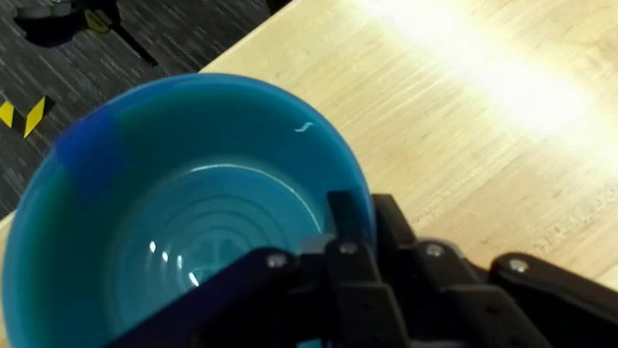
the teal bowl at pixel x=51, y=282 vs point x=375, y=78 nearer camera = The teal bowl at pixel x=51, y=282
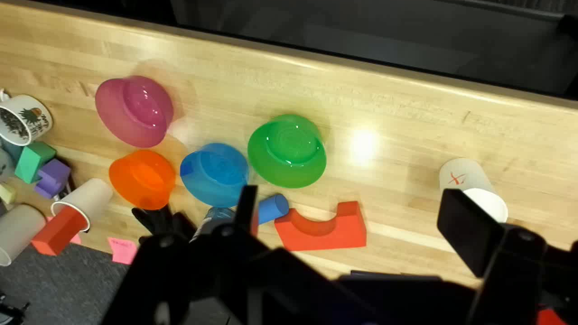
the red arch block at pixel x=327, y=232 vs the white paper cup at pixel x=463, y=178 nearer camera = The white paper cup
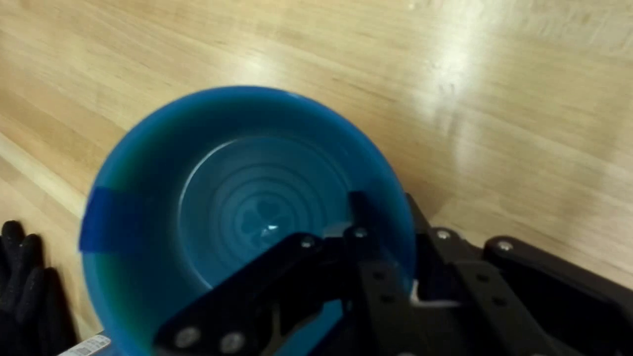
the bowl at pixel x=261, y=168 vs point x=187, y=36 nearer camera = The bowl at pixel x=261, y=168
